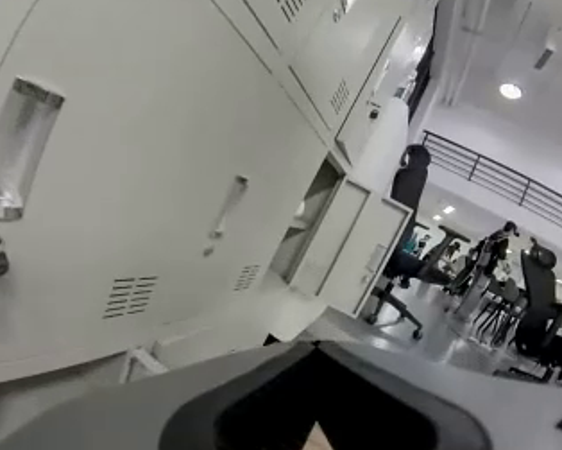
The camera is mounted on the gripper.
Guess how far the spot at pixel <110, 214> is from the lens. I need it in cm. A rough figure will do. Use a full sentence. Measured from the camera, the spot at pixel <110, 214> is 26 cm away.
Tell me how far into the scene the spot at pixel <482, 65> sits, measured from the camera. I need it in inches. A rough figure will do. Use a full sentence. Measured from the camera, the spot at pixel <482, 65> is 173 in away.
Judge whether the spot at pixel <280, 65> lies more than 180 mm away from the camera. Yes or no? yes
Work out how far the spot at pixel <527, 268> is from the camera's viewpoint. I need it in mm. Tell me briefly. The spot at pixel <527, 268> sits 1465 mm from the camera.
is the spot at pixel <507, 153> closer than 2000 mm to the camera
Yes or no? no
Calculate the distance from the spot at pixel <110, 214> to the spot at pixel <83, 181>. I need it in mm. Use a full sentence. A straight line from the spot at pixel <110, 214> to the spot at pixel <83, 181> would be 49 mm long.
